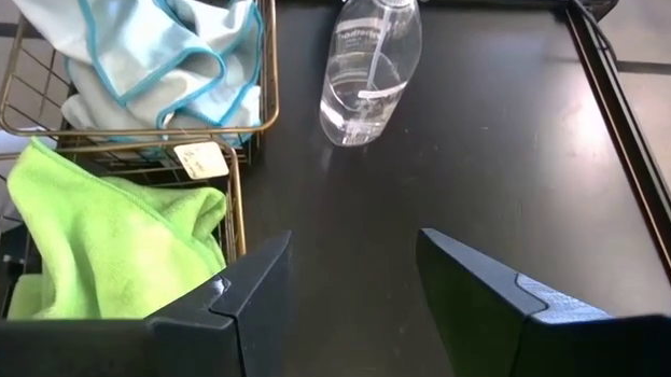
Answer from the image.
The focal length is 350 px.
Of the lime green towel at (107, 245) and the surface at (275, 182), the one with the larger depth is the surface at (275, 182).
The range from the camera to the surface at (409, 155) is 0.450 m.
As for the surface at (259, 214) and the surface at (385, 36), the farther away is the surface at (259, 214).
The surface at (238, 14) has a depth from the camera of 0.363 m.
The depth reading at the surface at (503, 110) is 0.499 m.
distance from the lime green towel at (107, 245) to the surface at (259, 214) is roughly 0.167 m
